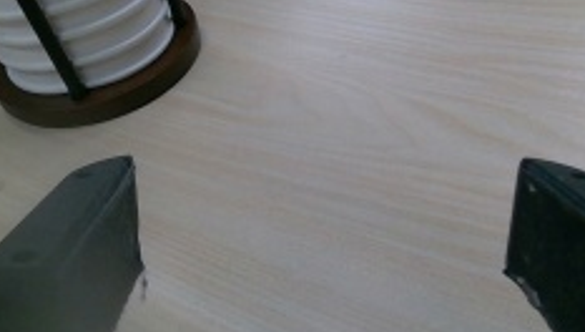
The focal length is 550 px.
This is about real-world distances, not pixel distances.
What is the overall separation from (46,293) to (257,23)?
0.240m

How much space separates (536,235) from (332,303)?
85 mm

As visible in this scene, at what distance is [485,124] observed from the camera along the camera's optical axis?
0.703 ft

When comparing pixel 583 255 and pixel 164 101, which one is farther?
pixel 164 101

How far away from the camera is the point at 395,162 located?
0.677 ft

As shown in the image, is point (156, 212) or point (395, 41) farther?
point (395, 41)

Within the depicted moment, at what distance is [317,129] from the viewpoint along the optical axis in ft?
0.736

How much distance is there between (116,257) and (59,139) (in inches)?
6.83

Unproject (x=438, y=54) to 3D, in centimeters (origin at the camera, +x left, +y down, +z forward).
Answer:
(-6.6, -5.1, 24.9)

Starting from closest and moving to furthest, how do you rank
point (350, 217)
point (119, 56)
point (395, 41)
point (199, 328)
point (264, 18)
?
1. point (199, 328)
2. point (350, 217)
3. point (119, 56)
4. point (395, 41)
5. point (264, 18)

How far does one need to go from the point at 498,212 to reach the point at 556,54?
94mm

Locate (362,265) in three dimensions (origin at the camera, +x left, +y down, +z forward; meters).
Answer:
(-0.022, 0.032, 0.177)

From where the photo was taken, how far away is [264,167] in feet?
0.698

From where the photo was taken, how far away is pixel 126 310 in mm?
176

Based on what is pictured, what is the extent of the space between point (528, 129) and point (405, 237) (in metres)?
0.070

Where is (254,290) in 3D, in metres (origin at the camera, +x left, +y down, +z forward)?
(0.012, 0.040, 0.175)

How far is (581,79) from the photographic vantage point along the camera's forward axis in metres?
0.225

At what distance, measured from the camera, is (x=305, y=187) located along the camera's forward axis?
203 millimetres

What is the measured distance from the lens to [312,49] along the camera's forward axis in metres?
0.265

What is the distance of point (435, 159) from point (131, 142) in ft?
0.414

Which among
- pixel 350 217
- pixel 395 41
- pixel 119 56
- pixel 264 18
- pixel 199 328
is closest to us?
pixel 199 328

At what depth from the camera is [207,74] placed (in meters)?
0.262

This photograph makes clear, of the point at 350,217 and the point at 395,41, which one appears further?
the point at 395,41
